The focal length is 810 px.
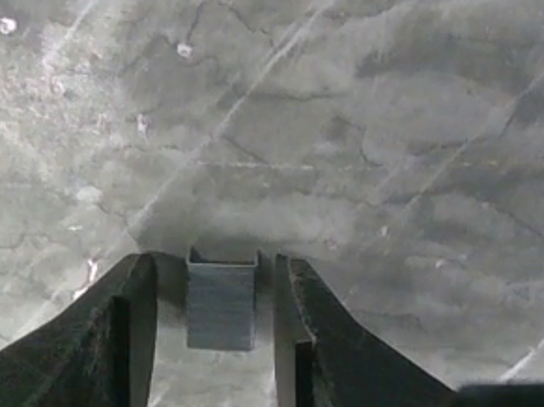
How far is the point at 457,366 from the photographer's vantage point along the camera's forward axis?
16.4cm

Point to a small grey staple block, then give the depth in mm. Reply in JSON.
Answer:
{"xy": [223, 303], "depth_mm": 153}

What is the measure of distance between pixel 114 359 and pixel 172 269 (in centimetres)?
4.0

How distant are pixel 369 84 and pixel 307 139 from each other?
1.4cm

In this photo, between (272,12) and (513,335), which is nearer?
(272,12)

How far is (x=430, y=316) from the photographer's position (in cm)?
15.8

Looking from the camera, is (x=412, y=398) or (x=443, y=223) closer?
(x=412, y=398)

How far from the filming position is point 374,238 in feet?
0.489

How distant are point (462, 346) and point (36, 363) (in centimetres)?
9.4

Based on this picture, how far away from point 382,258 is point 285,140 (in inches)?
1.18

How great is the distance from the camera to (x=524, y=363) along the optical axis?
0.163 meters

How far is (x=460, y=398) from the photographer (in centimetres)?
3.6

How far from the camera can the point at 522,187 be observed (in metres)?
0.145

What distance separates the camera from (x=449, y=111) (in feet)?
0.452

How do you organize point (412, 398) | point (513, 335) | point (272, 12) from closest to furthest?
point (412, 398) < point (272, 12) < point (513, 335)

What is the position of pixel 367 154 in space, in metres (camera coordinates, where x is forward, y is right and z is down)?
(0.141, 0.016, -0.009)

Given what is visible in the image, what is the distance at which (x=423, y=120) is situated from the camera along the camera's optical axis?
138 mm

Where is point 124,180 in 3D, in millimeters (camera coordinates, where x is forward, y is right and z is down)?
(143, -26, -4)
